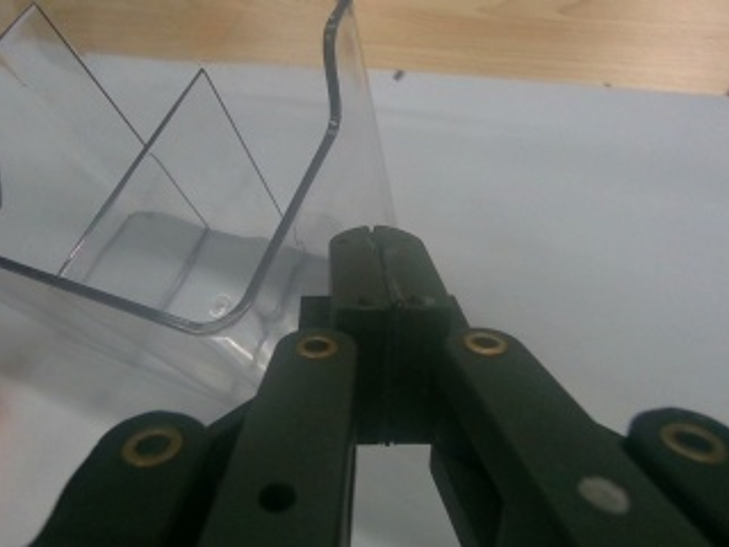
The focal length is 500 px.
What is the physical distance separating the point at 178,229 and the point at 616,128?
172mm

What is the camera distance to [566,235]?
16.8 cm

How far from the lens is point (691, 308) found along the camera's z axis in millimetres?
149

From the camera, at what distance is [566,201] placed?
0.17 metres

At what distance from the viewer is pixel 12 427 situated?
0.550 feet

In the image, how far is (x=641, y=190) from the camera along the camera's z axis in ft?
0.56

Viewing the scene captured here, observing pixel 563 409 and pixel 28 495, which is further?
pixel 28 495

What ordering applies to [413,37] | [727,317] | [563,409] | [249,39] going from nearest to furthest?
[563,409], [727,317], [413,37], [249,39]

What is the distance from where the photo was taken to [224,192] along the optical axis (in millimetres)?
205

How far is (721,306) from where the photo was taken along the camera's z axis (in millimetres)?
148

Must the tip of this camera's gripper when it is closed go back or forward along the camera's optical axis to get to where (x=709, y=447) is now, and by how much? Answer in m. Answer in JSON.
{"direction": "back", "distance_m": 0.054}

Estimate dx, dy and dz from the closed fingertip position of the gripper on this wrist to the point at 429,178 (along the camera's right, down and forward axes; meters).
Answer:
(0.022, -0.042, 0.077)

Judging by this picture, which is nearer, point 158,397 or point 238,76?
point 158,397

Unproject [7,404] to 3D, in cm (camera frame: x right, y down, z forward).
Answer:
(-13.1, 4.8, 17.3)

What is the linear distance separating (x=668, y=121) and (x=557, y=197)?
0.05 meters

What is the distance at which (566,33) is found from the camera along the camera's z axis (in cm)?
24.5

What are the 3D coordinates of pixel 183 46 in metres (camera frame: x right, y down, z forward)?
(-0.113, -0.141, 0.300)

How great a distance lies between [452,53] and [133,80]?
0.17 meters

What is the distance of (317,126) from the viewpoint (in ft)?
0.70

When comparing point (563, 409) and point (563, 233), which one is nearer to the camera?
point (563, 409)

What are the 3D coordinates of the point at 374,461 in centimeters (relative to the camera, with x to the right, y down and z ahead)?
(0.3, 5.4, 14.1)

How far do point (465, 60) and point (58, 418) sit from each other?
23.6 centimetres

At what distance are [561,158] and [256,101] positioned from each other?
137 mm

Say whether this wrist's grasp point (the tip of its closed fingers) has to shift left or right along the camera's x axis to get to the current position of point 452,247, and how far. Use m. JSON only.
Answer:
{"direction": "right", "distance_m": 0.028}

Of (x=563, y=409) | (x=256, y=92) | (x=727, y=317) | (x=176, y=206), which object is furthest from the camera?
(x=256, y=92)

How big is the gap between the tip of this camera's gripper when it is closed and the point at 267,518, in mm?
70

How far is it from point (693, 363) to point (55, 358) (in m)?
0.21
